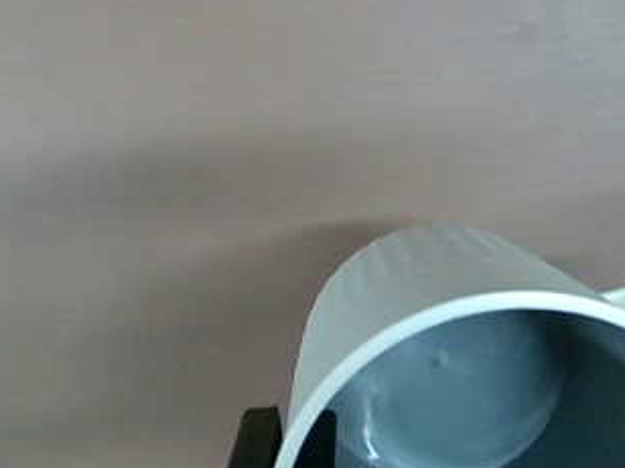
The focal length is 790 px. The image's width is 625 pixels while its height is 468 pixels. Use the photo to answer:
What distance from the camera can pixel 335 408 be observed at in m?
0.220

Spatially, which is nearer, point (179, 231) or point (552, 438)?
point (552, 438)

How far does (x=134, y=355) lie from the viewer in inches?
12.15

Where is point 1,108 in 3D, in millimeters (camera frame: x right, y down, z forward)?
(-118, -48, 297)

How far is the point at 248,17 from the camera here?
28.0 centimetres

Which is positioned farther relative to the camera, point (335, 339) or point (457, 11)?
point (457, 11)

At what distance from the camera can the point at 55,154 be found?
0.977 ft

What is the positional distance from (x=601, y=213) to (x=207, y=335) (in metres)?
0.152

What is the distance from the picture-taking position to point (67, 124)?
29.5 centimetres

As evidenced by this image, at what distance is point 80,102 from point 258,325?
107 mm

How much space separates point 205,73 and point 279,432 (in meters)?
0.166

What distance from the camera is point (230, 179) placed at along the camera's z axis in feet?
0.958

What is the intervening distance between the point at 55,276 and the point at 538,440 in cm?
18.8

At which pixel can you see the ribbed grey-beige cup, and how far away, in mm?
(538, 458), 212 mm

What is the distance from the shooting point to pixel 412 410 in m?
0.221

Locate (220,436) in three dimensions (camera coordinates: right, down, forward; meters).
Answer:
(-0.035, 0.077, 0.311)

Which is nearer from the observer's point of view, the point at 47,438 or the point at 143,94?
the point at 143,94

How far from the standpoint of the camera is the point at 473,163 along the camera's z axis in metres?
0.281
